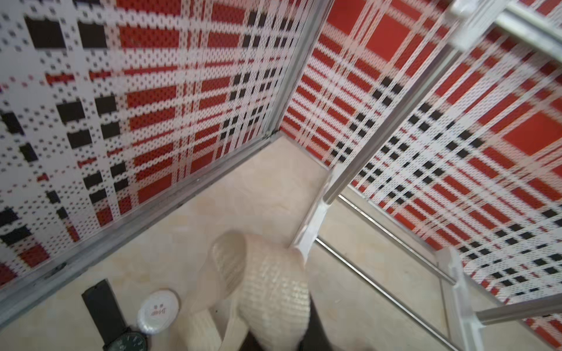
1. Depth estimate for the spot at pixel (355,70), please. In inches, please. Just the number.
20.3
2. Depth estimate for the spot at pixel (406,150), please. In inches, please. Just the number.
21.7
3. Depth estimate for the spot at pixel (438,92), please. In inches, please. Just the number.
18.1
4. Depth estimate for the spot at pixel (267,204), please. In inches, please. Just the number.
17.5
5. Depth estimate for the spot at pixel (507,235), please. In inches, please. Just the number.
20.8
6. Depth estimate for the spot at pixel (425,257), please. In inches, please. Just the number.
19.9
